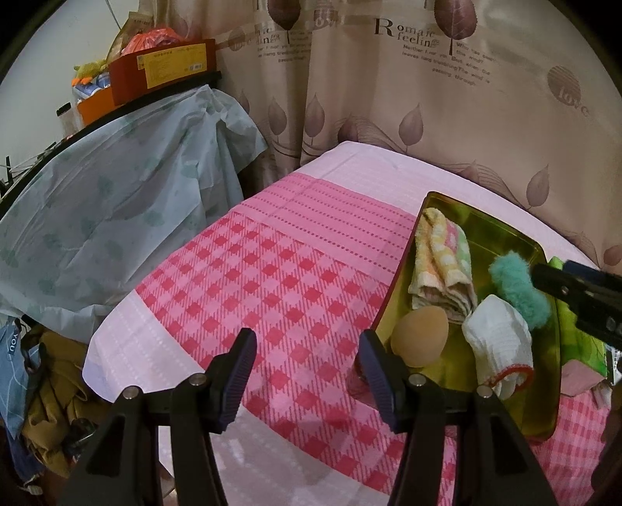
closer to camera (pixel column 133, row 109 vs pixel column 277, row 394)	Pixel column 277, row 394.
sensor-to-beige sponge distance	6 in.
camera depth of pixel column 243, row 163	30 in.
